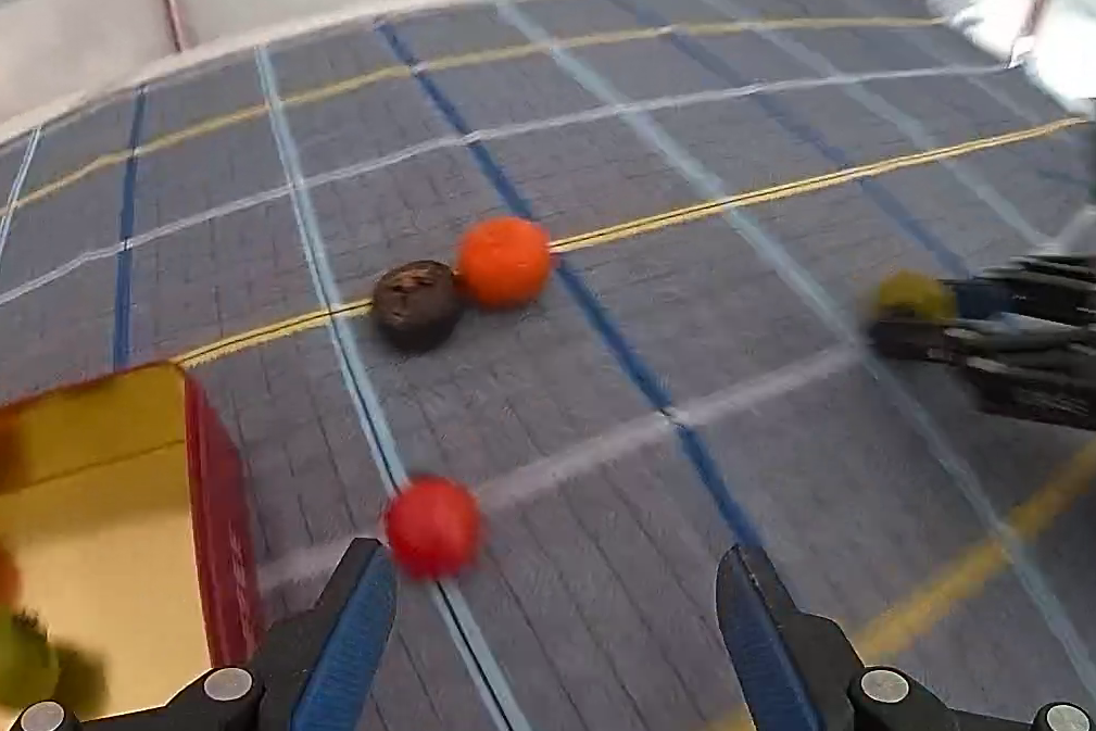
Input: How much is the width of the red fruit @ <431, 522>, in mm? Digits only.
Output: 30
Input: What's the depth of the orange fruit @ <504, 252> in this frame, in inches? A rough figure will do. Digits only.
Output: 11
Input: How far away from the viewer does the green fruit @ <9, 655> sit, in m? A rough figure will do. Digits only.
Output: 0.15
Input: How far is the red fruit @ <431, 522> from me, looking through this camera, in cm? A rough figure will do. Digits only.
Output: 20
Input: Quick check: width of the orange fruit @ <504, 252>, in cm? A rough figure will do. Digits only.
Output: 4
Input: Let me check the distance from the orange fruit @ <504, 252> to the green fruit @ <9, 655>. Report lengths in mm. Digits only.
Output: 243
